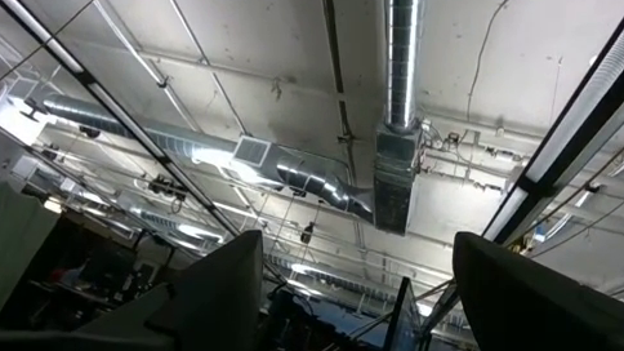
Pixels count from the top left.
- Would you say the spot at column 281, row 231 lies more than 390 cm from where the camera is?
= yes
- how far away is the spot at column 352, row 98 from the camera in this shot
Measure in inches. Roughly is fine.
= 110
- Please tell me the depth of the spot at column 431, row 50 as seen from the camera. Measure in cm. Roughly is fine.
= 225
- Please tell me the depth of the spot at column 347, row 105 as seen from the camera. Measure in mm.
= 2876
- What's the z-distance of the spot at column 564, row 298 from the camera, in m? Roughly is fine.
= 0.07
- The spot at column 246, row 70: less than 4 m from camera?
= yes
